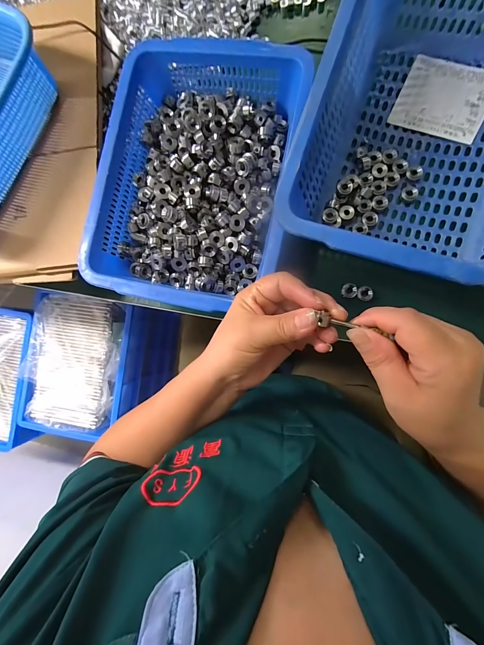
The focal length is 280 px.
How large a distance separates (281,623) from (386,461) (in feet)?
0.43

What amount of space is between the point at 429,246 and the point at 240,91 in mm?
317

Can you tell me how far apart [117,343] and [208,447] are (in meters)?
0.64

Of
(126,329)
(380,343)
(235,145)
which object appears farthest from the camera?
(126,329)

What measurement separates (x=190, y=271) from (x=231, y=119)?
18.9 centimetres

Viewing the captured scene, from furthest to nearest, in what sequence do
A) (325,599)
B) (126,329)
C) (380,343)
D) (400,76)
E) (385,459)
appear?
(126,329), (400,76), (385,459), (380,343), (325,599)

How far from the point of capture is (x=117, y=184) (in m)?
0.35

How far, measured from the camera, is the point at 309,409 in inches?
11.82

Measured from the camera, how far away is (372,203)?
37.0cm

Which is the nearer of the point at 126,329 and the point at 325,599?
the point at 325,599

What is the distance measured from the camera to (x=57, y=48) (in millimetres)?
382

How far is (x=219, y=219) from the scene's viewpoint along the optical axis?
33.3cm

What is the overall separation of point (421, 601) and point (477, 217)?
396 mm

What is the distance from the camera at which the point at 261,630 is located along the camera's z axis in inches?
5.23

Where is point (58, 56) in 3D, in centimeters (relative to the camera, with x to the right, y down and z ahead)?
(-25.5, -36.9, 38.2)

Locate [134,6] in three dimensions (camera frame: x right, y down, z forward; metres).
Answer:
(-0.162, -0.478, 0.416)

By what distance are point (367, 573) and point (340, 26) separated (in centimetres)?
45.8

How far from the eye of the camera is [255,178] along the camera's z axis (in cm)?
34.5

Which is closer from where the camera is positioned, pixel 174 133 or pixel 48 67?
pixel 174 133

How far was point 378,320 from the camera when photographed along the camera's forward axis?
199 millimetres

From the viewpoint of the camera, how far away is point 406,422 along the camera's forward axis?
20.5 centimetres

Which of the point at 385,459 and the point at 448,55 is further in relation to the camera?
the point at 448,55

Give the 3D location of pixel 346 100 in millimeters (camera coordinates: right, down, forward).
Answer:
(130, -277, 344)
